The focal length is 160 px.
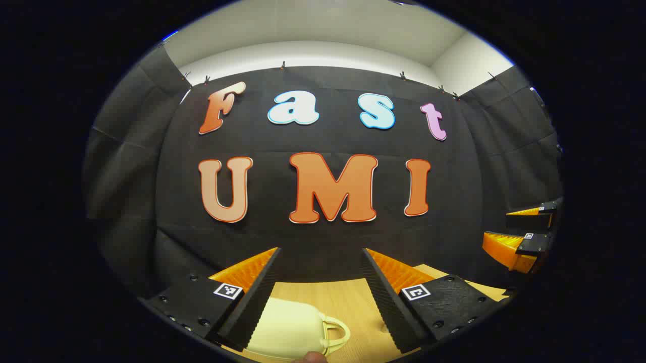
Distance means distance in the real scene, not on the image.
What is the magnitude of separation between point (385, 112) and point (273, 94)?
1.966ft

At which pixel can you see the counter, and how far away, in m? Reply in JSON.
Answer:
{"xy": [353, 302], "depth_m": 0.563}

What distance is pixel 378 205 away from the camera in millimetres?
711

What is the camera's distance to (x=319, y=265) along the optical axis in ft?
2.25

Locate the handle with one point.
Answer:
(335, 333)

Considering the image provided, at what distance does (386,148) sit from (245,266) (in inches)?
30.68

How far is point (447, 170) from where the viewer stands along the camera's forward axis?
0.76m

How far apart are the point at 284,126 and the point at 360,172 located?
0.42 metres

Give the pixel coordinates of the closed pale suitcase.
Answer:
(282,327)

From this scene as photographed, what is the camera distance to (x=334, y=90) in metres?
0.72

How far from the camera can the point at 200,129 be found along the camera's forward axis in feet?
2.14

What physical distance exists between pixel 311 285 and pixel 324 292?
94 mm

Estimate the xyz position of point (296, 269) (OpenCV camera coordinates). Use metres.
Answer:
(-0.123, 0.468, 0.673)

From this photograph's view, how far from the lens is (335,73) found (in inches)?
28.62

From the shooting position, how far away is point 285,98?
69.6 centimetres

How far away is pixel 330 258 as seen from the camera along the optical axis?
2.272ft

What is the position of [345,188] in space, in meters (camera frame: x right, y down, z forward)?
(0.104, 0.018, 0.693)
